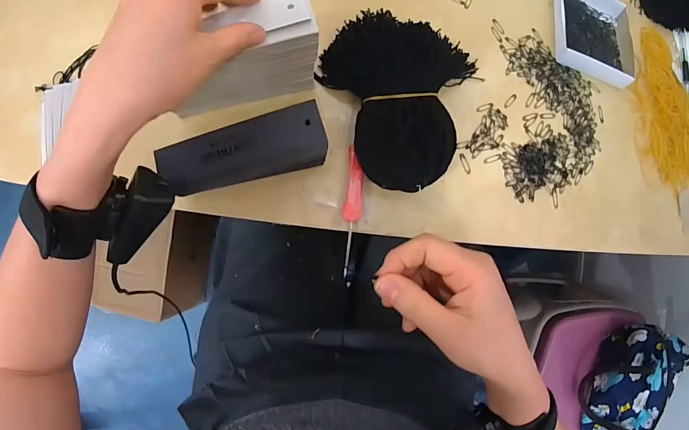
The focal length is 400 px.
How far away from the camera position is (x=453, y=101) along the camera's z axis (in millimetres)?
340

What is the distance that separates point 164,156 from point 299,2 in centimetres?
14.6

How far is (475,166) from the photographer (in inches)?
13.23

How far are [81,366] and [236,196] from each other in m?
1.121

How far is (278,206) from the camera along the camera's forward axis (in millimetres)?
330

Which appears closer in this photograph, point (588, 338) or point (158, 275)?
point (588, 338)

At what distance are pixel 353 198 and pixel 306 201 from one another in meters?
0.039

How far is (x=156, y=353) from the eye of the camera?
3.190 feet

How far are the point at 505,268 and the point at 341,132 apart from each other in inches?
35.06

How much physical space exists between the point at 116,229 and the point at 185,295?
71.7 cm

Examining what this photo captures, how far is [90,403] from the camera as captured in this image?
101.1 centimetres

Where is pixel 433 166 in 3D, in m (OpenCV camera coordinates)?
(0.070, -0.037, 0.302)

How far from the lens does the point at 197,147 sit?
0.858 ft

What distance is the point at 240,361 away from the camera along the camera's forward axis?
0.445 metres

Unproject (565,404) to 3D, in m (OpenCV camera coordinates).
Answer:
(0.410, 0.347, 0.578)

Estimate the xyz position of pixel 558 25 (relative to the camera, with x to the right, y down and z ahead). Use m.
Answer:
(0.235, -0.191, 0.340)

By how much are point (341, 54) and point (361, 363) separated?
1.100 ft

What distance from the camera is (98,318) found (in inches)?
38.60

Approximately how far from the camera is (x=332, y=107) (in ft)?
1.101
